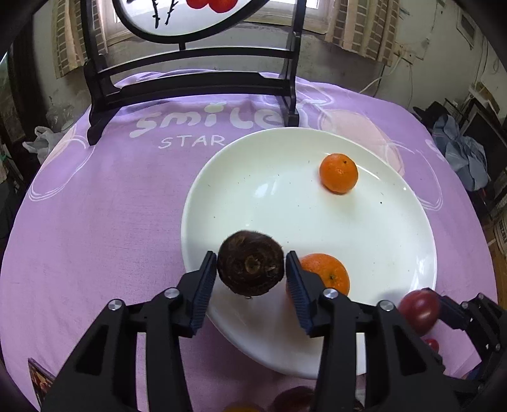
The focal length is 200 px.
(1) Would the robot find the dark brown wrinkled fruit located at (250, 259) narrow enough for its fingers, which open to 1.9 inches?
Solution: Yes
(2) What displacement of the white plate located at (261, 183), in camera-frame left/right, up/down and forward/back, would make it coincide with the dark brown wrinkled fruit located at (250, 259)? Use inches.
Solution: 0.4 left / 2.1 down / 3.7 back
